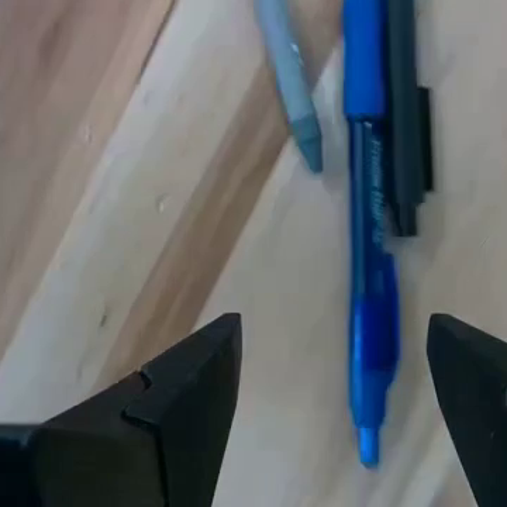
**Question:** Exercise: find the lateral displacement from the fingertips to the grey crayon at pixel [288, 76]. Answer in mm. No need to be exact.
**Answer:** 14 millimeters left.

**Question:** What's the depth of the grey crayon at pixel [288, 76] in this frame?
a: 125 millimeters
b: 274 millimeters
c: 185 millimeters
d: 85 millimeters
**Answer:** a: 125 millimeters

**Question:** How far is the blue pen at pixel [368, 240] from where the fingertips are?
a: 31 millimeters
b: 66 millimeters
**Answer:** a: 31 millimeters

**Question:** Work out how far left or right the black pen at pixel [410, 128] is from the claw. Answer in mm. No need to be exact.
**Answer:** 19 millimeters right.

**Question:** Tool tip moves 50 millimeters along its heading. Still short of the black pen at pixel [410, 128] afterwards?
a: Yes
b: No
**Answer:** b: No

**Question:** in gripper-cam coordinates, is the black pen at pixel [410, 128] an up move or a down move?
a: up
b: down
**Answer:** a: up

